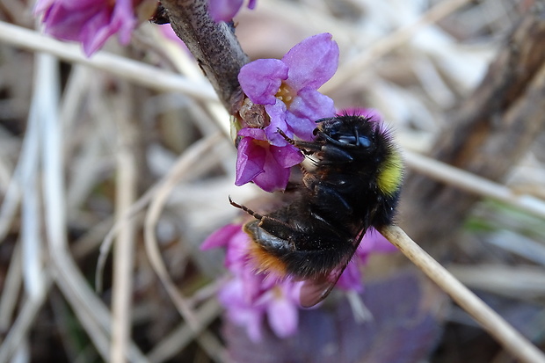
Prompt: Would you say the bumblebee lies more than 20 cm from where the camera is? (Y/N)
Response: N.

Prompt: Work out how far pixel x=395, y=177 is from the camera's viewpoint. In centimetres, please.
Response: About 9.3 cm from the camera.

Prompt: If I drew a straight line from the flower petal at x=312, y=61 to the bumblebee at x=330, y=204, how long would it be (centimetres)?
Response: The distance is about 1.5 cm.

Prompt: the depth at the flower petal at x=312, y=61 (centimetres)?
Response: 8.8 cm.

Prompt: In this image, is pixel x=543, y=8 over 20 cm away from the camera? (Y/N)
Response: N.

